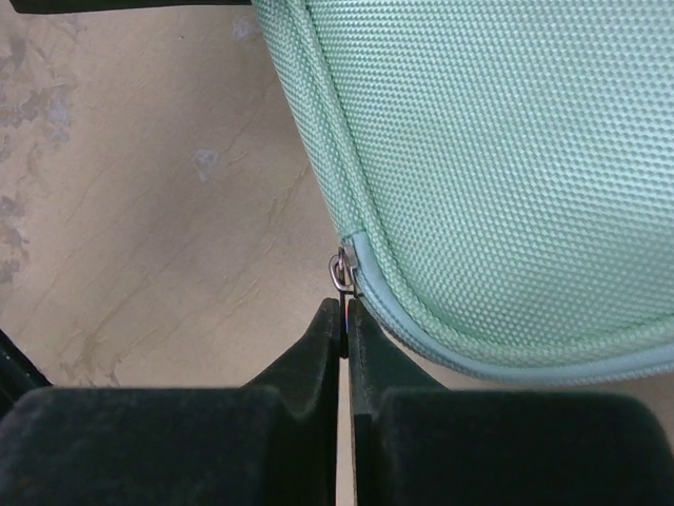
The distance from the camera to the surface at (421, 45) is 5.3in.
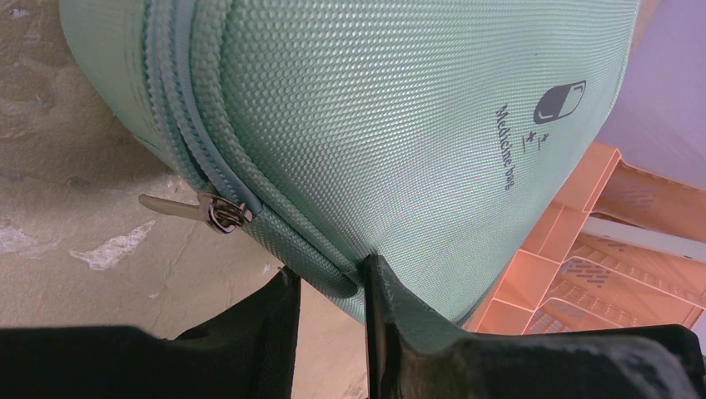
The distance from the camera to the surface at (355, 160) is 4.3in.
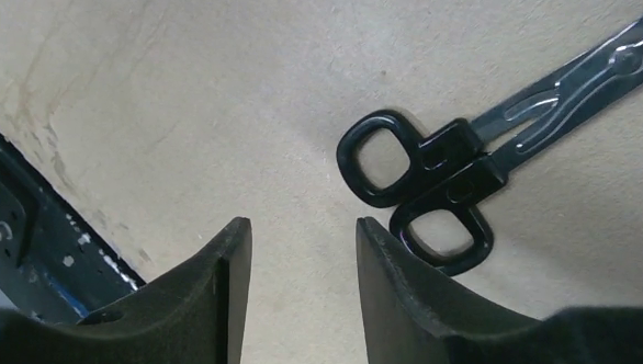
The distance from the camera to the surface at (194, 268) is 3.9in.
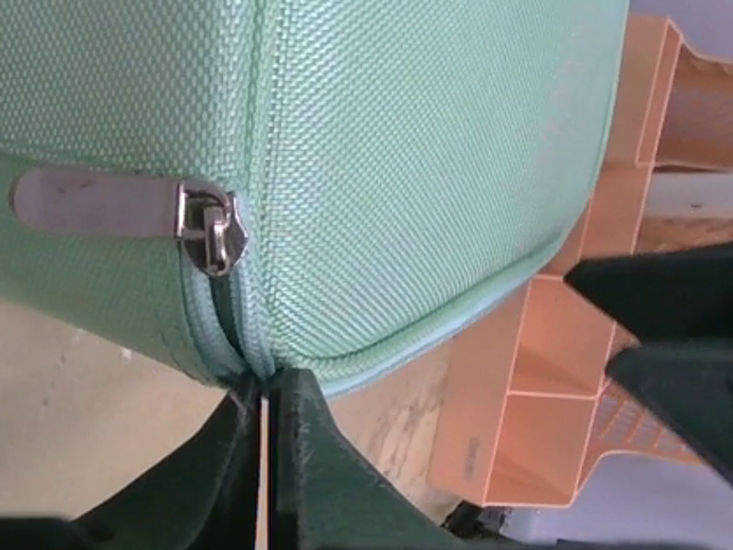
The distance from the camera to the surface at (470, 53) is 7.1in.
